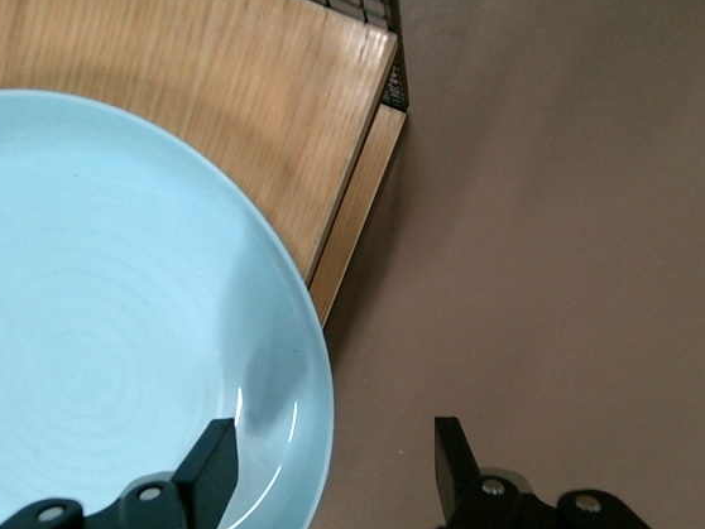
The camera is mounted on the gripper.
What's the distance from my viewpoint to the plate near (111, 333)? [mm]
Approximately 172 mm
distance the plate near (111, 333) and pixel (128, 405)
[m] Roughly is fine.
Approximately 0.03 m
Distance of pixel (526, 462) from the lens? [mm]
Approximately 325 mm
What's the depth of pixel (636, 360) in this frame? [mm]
Approximately 305 mm
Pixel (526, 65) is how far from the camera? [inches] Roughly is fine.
Approximately 11 in
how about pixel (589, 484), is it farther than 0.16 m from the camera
Yes
